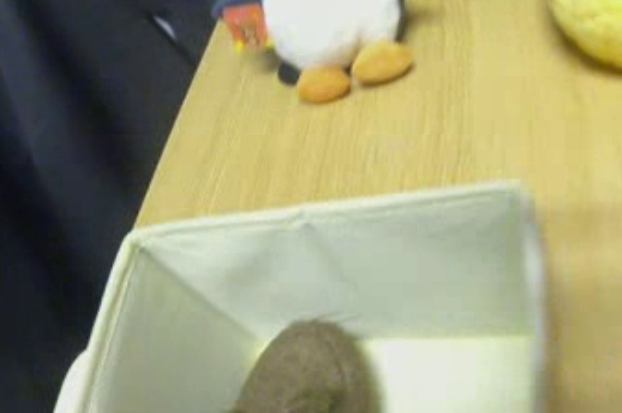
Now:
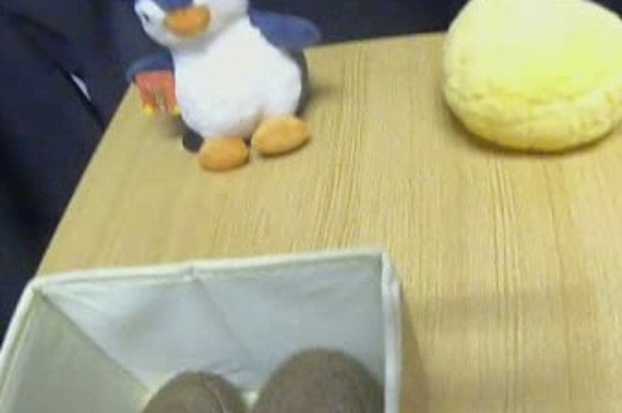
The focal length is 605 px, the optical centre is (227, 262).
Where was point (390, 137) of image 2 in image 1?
[499, 60]
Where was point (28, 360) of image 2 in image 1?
[130, 318]
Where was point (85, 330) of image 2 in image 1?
[190, 283]
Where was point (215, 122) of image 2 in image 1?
[311, 53]
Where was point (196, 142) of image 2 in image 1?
[293, 75]
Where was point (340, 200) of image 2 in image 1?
[454, 130]
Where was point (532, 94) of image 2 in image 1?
out of view
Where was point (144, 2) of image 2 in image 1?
out of view
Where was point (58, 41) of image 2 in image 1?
out of view
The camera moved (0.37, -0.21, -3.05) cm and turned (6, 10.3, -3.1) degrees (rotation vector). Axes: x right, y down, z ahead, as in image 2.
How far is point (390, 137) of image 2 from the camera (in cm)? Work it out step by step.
Match in image 1: (499, 60)
Lens distortion: too large to triangulate
Depth by eye: about 53.4 cm
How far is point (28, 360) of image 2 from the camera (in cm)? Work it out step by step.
Match in image 1: (130, 318)
Lens distortion: too large to triangulate
Depth by eye: about 30.3 cm
